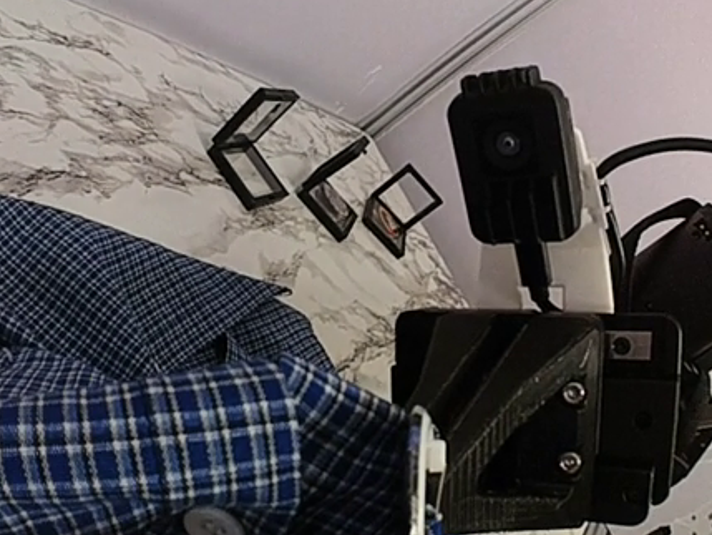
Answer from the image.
the spot at pixel column 48, row 288 depth estimate (centimeters): 25.8
distant one of the spot at pixel column 286, row 294, the spot at pixel column 513, row 113: spot at pixel column 286, row 294
camera range to the spot at pixel column 380, row 379 (centimeters): 50.0
viewer distance to the spot at pixel column 123, row 140 (centimeters): 40.7
the spot at pixel column 435, row 228 distance from lens (centimeters): 88.5
distance from camera to the spot at pixel column 672, row 103 (centimeters): 70.8
